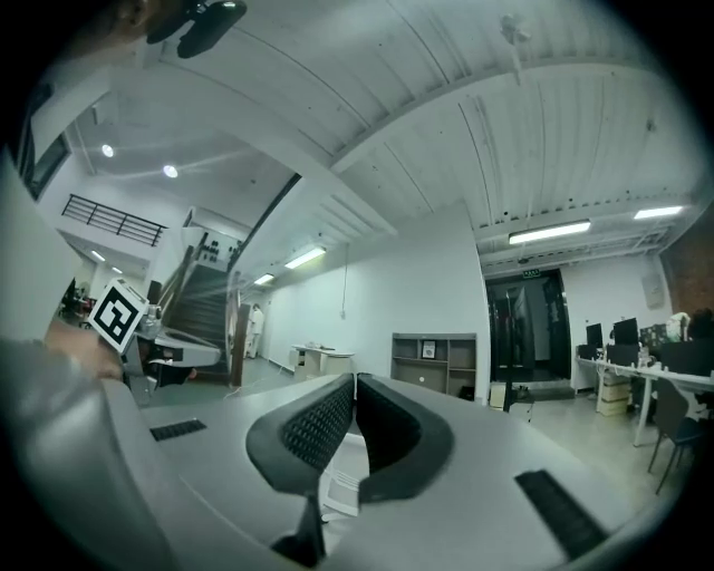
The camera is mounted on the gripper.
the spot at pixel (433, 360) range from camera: 61 inches.
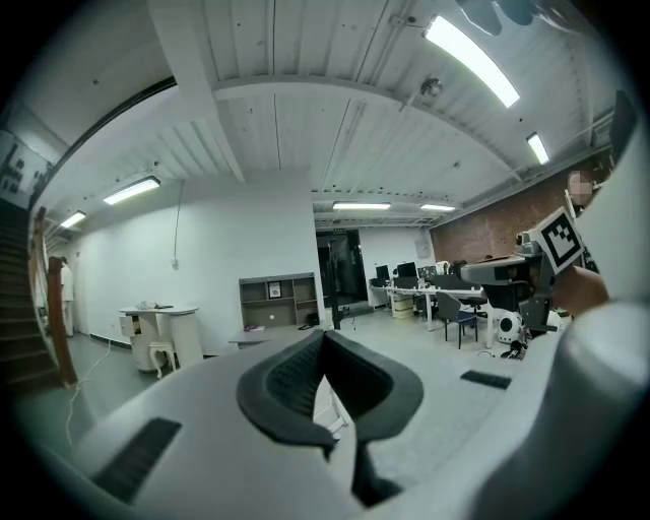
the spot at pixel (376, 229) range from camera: 166 inches.
